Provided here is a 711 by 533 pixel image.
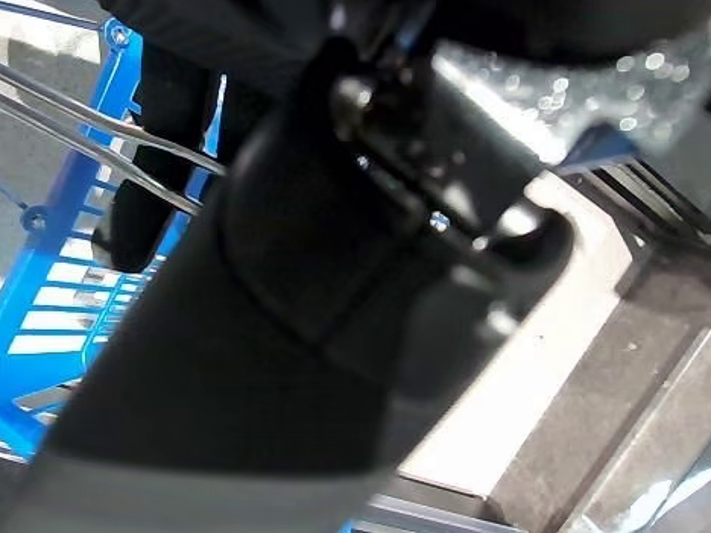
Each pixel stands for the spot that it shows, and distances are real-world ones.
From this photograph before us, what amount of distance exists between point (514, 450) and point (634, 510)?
0.655 feet

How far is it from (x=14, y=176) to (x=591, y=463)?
883mm

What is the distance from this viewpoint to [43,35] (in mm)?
441

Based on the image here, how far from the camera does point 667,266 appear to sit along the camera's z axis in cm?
76.4

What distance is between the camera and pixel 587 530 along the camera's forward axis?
75.0 centimetres

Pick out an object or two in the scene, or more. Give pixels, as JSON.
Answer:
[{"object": "basket", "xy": [50, 299]}, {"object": "metal handle wires", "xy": [22, 110]}]

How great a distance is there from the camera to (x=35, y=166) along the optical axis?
1.550 ft

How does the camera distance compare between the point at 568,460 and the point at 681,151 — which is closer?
the point at 681,151

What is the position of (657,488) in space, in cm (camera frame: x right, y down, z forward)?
(49.6, 36.6, 77.1)

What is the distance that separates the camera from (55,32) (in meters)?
0.443

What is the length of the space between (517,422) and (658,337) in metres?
0.271

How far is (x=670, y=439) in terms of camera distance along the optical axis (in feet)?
2.410

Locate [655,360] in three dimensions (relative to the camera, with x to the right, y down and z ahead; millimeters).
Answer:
(461, 146, 722)

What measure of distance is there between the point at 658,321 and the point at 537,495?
14.00 inches

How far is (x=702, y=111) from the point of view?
53.2 cm

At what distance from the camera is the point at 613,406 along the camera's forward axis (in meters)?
0.753

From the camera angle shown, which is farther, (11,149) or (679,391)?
(679,391)
